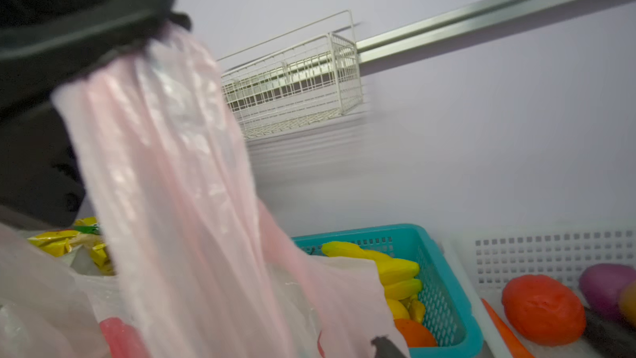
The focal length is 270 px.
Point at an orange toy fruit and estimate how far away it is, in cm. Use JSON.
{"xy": [543, 307], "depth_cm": 30.8}
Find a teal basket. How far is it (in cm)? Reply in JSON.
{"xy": [402, 241], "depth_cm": 46.5}
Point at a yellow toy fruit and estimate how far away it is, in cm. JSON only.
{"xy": [397, 269], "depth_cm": 39.1}
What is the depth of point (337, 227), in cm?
56.1
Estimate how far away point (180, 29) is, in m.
0.068
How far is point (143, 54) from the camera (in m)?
0.065
